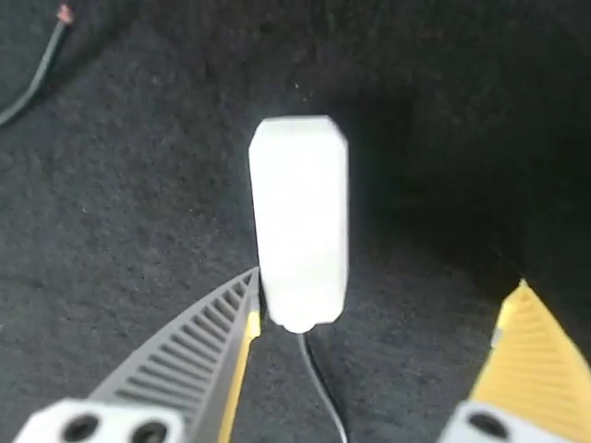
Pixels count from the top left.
**At what distance from the camera does pixel 367,137 appear?**
0.115 m, roughly.

**please estimate depth for pixel 35,247**
It's about 0.144 m away.

**Is the distance from the camera to pixel 510,418 greater than the distance to pixel 287,279? Yes or no?**
No

**What depth does the camera see pixel 532,254 at?**
Maybe 0.116 m.

**When you look at this picture and think about how far things are from the camera, which would you say is nearer, pixel 570,158 or pixel 195,215?**
Closer: pixel 570,158

